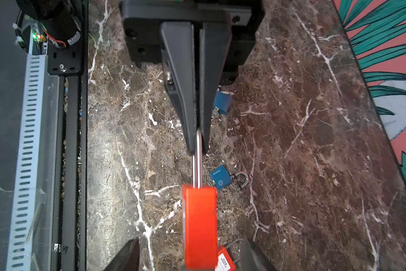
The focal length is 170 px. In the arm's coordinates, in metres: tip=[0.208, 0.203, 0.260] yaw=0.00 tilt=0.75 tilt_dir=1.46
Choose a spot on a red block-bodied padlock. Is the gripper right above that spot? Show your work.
Red block-bodied padlock: at (199, 222)
Where the gripper would land: (184, 244)
Gap right in the image ≈ 0.009 m
Gap up in the image ≈ 0.012 m
Image right, in the arm's axes = (cos(yaw), sin(yaw)) = (cos(0.00), sin(0.00)) = (1.000, 0.000)
Image up, in the arm's axes = (-sin(yaw), cos(yaw)) = (0.000, 1.000)
Move = gap right · image right + gap up · image up = 0.009 · (1.000, 0.000) + 0.012 · (0.000, 1.000) = (0.009, 0.012) m
New position = tip + move = (0.208, 0.203) + (0.009, 0.012) = (0.217, 0.215) m
Distance to move = √(0.009² + 0.012²) = 0.015 m
Lined up (within 0.02 m)? 0.015 < 0.02, so yes
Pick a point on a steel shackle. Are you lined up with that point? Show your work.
Steel shackle: at (197, 168)
Where the gripper would land: (184, 244)
Gap right in the image ≈ 0.008 m
Gap up in the image ≈ 0.044 m
Image right, in the arm's axes = (cos(yaw), sin(yaw)) = (cos(0.00), sin(0.00)) = (1.000, 0.000)
Image up, in the arm's axes = (-sin(yaw), cos(yaw)) = (0.000, 1.000)
Move = gap right · image right + gap up · image up = 0.008 · (1.000, 0.000) + 0.044 · (0.000, 1.000) = (0.008, 0.044) m
New position = tip + move = (0.208, 0.203) + (0.008, 0.044) = (0.216, 0.247) m
Distance to move = √(0.008² + 0.044²) = 0.045 m
Lined up (within 0.02 m)? 0.045 ≥ 0.02, so no
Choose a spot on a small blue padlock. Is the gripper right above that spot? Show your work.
Small blue padlock: at (220, 176)
Where the gripper would land: (184, 244)
Gap right in the image ≈ 0.096 m
Gap up in the image ≈ 0.073 m
Image right, in the arm's axes = (cos(yaw), sin(yaw)) = (cos(0.00), sin(0.00)) = (1.000, 0.000)
Image up, in the arm's axes = (-sin(yaw), cos(yaw)) = (0.000, 1.000)
Move = gap right · image right + gap up · image up = 0.096 · (1.000, 0.000) + 0.073 · (0.000, 1.000) = (0.096, 0.073) m
New position = tip + move = (0.208, 0.203) + (0.096, 0.073) = (0.304, 0.276) m
Distance to move = √(0.096² + 0.073²) = 0.121 m
Lined up (within 0.02 m)? 0.121 ≥ 0.02, so no
